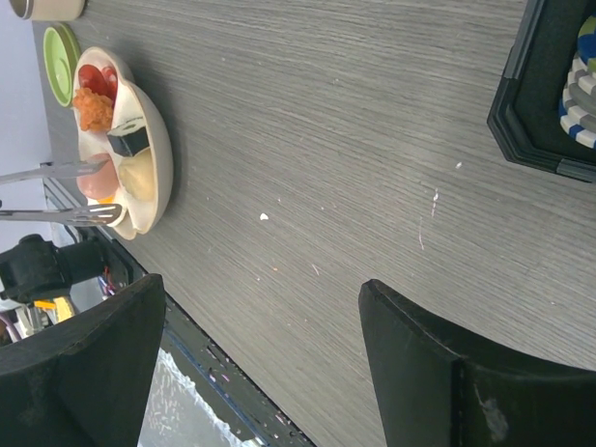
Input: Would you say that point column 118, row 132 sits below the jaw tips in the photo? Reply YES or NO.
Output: NO.
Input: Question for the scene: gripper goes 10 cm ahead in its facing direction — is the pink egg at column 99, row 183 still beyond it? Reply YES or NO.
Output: YES.
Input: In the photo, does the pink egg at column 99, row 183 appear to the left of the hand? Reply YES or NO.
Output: YES.
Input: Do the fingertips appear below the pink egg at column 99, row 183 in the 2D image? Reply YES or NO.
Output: YES.
